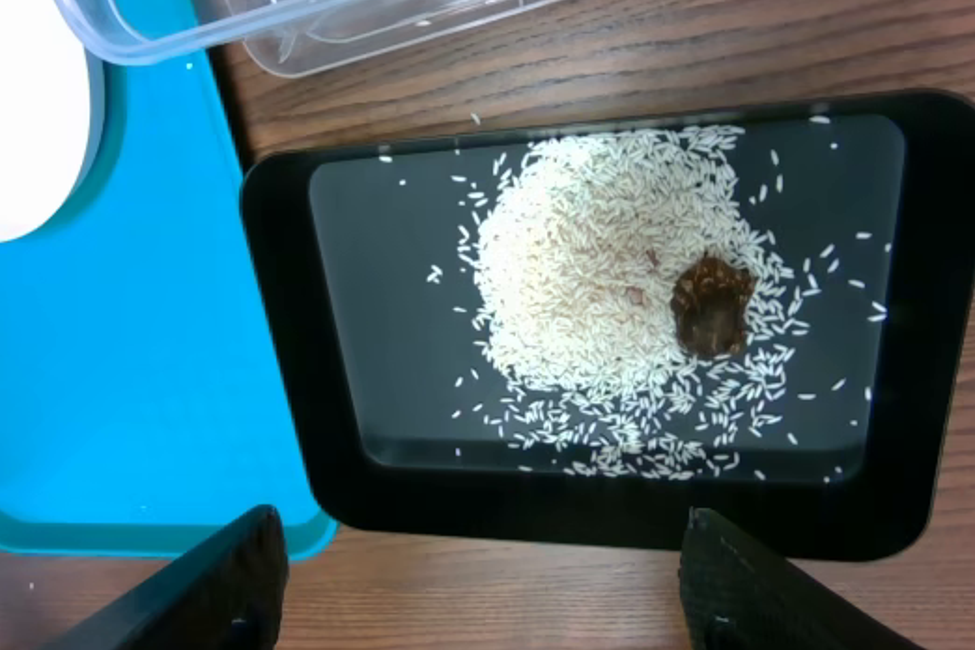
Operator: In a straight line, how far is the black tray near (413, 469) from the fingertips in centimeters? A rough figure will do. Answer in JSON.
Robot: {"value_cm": 24}
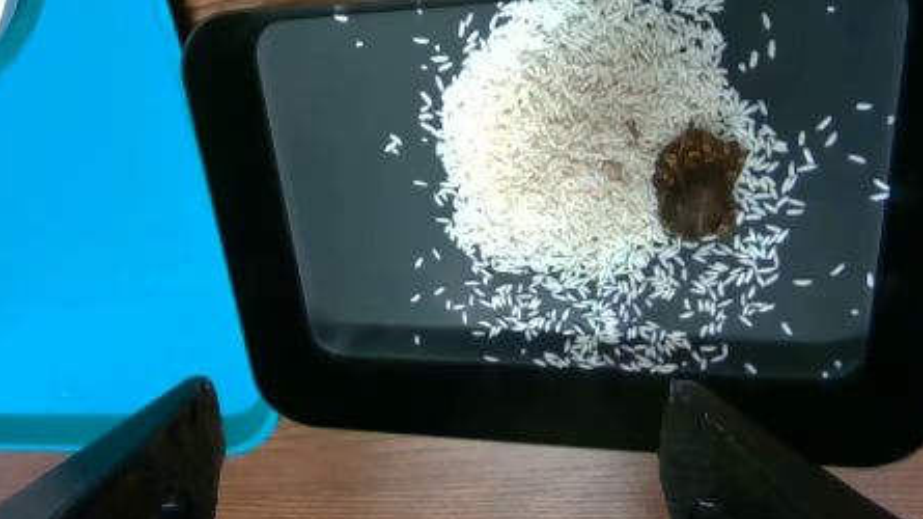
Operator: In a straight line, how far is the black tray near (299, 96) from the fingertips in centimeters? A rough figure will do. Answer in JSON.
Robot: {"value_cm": 21}
